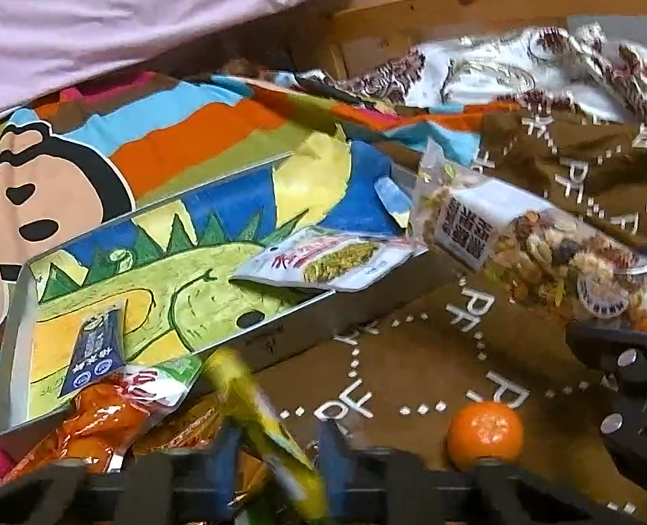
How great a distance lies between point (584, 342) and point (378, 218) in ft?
0.86

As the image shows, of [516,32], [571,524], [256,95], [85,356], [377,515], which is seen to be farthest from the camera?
[256,95]

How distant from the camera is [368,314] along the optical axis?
30.2cm

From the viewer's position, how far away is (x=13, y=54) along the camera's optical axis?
2.008ft

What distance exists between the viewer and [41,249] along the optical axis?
1.550ft

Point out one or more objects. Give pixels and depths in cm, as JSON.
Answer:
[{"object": "nut bag", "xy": [532, 254], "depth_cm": 18.8}, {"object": "dark blue packet", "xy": [98, 355], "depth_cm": 26.9}, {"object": "tangerine", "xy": [485, 435], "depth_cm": 18.6}, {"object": "orange packet", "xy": [101, 429], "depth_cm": 21.2}, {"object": "yellow snack packet", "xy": [269, 435], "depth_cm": 13.6}, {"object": "green-white packet", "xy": [330, 267], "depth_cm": 31.5}]

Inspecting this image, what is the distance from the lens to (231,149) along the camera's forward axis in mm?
579

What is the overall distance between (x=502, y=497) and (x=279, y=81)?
2.392 ft

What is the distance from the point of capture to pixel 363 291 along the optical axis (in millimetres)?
294

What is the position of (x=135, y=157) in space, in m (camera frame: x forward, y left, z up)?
(0.566, 0.223, 0.130)

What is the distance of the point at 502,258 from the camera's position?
20.0cm

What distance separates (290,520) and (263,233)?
29.5 centimetres

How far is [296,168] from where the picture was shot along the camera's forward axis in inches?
19.82

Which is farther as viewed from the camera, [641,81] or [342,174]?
[342,174]

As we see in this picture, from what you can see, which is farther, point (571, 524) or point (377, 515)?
point (377, 515)

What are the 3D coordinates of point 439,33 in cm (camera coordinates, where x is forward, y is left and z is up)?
(66.5, -17.2, 33.5)

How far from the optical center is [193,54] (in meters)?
0.76

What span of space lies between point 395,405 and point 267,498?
0.258 feet
